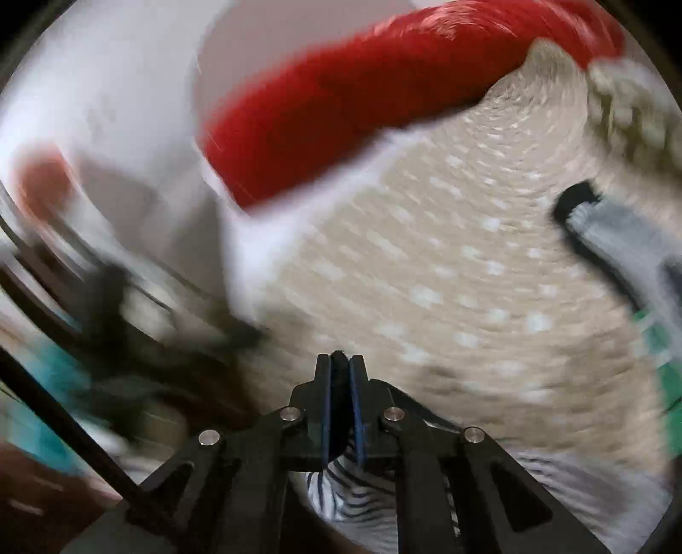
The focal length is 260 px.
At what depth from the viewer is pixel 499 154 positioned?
0.26 metres

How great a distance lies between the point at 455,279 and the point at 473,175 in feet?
0.47

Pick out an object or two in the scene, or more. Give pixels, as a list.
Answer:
- pants (614, 239)

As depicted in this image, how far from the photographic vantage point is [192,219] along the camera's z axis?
1091 mm

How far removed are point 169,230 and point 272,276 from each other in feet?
3.64

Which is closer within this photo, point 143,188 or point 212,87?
point 212,87

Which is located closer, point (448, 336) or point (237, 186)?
point (448, 336)

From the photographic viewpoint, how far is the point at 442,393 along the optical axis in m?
0.17

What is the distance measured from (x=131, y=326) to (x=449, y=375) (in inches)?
9.25

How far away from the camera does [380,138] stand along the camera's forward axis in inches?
14.23

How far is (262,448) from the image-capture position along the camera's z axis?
63 mm

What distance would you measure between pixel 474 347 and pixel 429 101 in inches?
14.52

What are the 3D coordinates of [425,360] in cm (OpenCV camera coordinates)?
(6.9, 5.2, 19.0)

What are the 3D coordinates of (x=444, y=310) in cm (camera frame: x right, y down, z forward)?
(8.9, 1.4, 20.3)

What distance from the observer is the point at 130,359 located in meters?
0.13

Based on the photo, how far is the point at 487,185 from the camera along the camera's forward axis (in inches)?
9.44

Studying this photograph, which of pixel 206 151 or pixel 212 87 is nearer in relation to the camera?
pixel 206 151

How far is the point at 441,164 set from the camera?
0.28 metres
